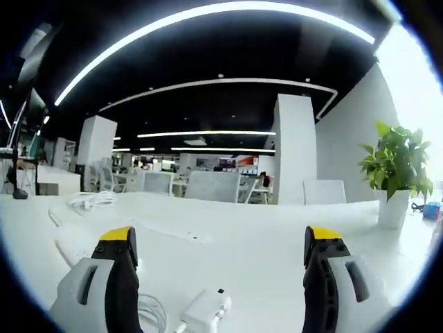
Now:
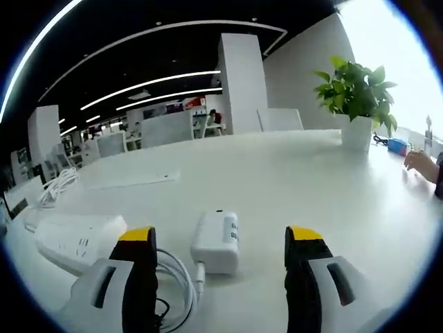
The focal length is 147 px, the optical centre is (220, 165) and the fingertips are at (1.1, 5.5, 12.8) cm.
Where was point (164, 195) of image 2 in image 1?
[185, 256]
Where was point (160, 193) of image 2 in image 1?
[183, 253]
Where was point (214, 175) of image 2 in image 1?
[239, 250]
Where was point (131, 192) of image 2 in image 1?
[158, 240]
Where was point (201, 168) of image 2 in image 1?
[229, 240]
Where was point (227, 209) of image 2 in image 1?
[229, 292]
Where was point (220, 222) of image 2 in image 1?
[214, 301]
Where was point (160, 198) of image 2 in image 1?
[181, 256]
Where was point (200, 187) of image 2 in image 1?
[221, 259]
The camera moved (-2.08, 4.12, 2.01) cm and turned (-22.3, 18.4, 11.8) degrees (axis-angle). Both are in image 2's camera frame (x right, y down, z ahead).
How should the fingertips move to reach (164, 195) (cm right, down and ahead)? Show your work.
In image 1: (185, 256)
Lens distortion: too large to triangulate
Depth by eye: about 24.3 cm
Right of the camera: about -9.9 cm
Down from the camera: about 5.4 cm
From the fingertips = (right, down, depth) - fingertips = (-9.9, 5.4, 24.3) - (1.1, 5.5, 12.8) = (-11.0, -0.1, 11.5) cm
If I closed now, would that point be between the fingertips? no
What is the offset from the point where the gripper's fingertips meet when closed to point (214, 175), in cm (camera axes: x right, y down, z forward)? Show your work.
In image 1: (239, 250)
Lens distortion: too large to triangulate
Depth by eye: about 31.6 cm
Right of the camera = (x - centre x) * depth / focal length = (214 - 220) * 31.6 / 147 = -1.3 cm
Down from the camera = (y - centre y) * depth / focal length = (175 - 165) * 31.6 / 147 = 2.1 cm
From the fingertips = (right, down, depth) - fingertips = (-1.3, 2.1, 31.6) - (1.1, 5.5, 12.8) = (-2.4, -3.4, 18.8) cm
If I closed now, would that point be between the fingertips? no
